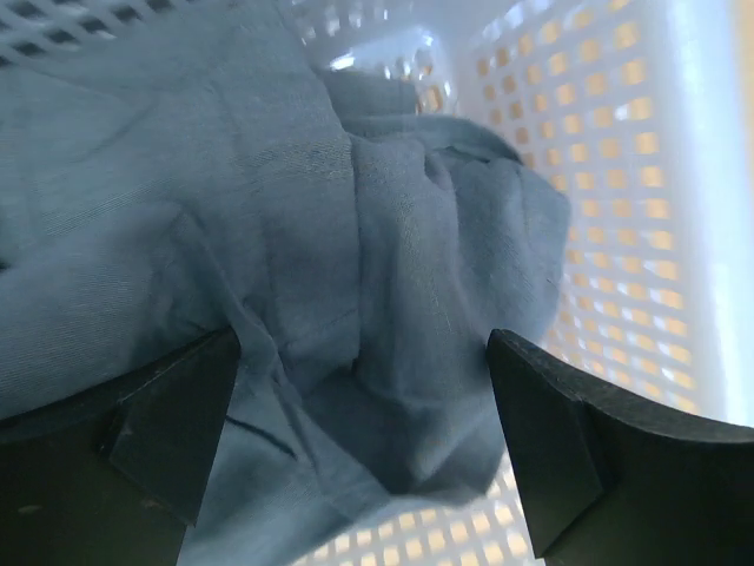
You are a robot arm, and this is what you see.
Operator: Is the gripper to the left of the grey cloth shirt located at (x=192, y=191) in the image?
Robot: no
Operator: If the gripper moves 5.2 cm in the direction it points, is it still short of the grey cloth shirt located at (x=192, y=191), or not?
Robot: no
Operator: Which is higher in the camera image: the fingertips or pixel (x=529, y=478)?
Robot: the fingertips
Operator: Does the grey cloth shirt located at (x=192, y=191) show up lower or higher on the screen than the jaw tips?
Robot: higher
